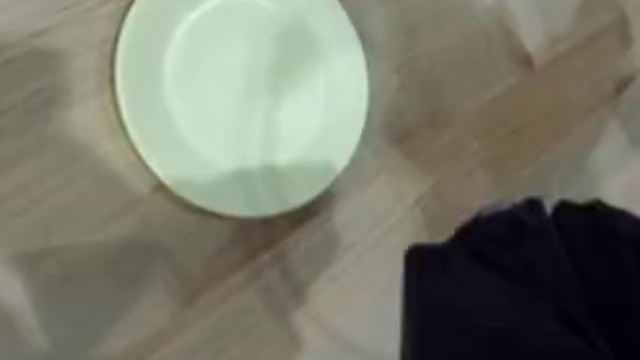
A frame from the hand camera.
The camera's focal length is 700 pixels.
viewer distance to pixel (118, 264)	28.5 centimeters
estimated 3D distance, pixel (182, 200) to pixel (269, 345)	7.6 centimeters
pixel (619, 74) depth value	43.8 centimeters
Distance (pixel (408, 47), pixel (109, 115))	15.1 centimeters
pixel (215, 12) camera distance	29.9 centimeters
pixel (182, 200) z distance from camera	29.7 centimeters
